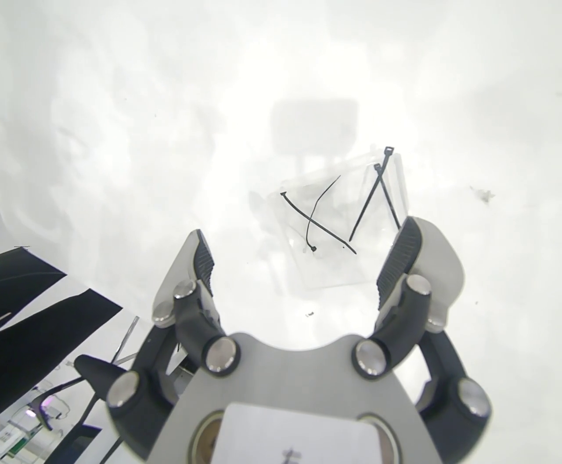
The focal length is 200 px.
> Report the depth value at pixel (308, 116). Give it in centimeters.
15.6 centimeters.
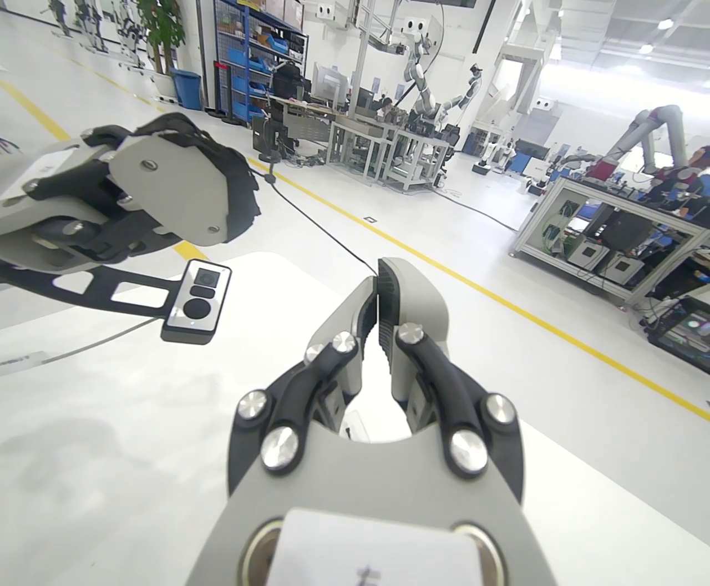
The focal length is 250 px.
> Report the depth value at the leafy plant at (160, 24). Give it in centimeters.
366.2 centimeters.
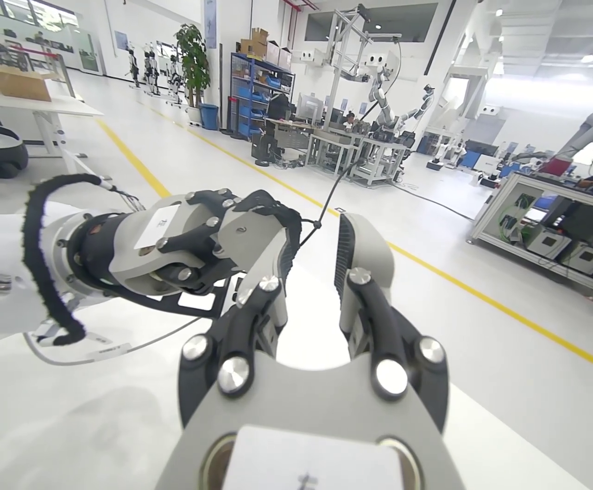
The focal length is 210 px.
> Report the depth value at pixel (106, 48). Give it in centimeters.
497.7 centimeters.
